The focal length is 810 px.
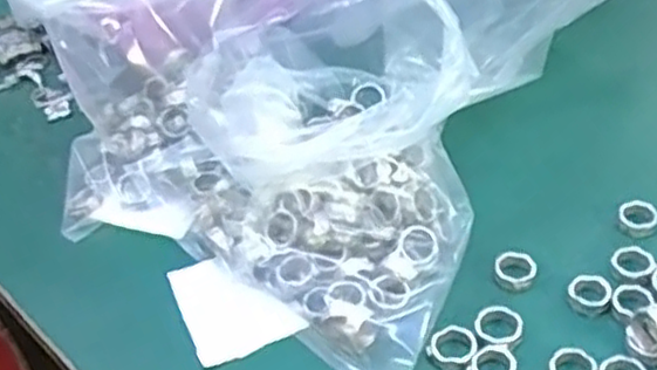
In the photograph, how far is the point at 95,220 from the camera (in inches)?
18.98

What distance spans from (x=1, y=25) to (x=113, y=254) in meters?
0.30

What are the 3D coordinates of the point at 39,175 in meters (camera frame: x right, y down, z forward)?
(-0.180, -0.006, 0.512)

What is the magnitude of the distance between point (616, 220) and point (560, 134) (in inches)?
3.21

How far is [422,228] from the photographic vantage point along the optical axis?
416 mm

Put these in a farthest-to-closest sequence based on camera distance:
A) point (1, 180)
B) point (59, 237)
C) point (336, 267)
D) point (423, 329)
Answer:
point (1, 180) > point (59, 237) > point (336, 267) > point (423, 329)

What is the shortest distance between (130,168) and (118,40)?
0.247 feet

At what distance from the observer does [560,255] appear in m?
0.42

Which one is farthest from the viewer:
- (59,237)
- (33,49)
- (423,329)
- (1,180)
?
(33,49)

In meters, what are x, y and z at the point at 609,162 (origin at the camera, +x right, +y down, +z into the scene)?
(0.169, -0.014, 0.479)

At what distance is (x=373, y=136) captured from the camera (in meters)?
0.39

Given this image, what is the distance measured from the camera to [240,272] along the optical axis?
422 mm

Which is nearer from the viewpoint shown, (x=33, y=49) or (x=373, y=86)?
(x=373, y=86)

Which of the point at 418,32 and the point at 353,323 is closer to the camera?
the point at 353,323

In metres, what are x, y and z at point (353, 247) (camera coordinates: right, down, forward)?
(0.013, 0.032, 0.417)

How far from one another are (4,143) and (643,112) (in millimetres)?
417

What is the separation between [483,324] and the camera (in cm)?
39.1

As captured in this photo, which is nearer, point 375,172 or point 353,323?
point 353,323

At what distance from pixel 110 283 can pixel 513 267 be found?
220mm

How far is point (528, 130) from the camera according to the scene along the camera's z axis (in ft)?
1.65

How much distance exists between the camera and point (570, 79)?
0.53m

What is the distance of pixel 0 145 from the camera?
547 mm

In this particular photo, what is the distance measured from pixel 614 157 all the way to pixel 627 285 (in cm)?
11.4
